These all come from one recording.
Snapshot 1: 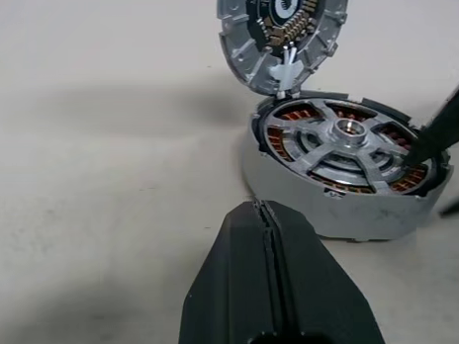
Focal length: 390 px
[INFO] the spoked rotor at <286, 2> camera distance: 19.3cm
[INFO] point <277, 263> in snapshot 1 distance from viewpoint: 6.9cm
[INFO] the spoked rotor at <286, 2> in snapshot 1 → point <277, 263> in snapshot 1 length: 16.0cm
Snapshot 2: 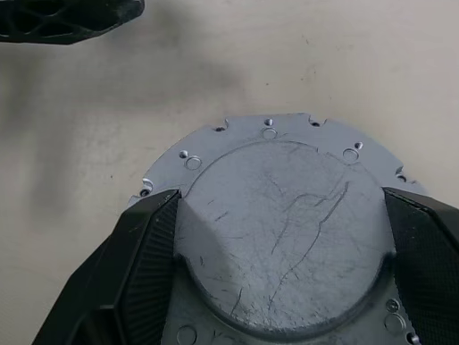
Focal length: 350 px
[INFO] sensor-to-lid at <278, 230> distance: 9.3cm
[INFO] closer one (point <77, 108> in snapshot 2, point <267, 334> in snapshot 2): point <267, 334> in snapshot 2
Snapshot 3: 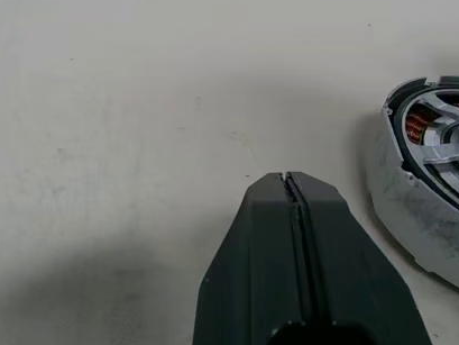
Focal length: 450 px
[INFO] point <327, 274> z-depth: 6.4cm
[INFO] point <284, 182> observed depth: 8.9cm
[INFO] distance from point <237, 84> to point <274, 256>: 14.4cm
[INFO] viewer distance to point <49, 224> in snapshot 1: 15.0cm
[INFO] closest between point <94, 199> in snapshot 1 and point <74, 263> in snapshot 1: point <74, 263> in snapshot 1
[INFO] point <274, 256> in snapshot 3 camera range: 6.7cm
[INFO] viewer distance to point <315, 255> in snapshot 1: 7.1cm
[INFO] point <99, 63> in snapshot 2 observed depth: 16.9cm
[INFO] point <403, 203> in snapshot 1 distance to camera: 15.3cm
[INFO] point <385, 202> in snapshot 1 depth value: 15.2cm
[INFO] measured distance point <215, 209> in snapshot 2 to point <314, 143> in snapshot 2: 3.8cm
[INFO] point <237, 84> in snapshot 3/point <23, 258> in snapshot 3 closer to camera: point <23, 258> in snapshot 3
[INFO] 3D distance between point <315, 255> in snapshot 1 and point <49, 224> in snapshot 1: 11.7cm
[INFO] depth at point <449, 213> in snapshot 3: 12.3cm
